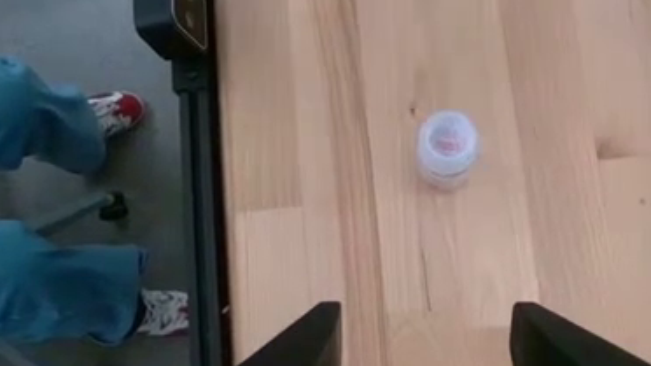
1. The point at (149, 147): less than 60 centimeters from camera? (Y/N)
N.
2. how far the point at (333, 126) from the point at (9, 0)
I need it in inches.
About 53.4 inches.
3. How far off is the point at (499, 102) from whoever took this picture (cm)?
About 36.2 centimeters.
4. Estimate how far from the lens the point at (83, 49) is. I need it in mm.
About 1383 millimeters.
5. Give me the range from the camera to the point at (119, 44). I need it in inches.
About 54.0 inches.
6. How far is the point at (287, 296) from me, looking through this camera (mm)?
About 357 millimeters.
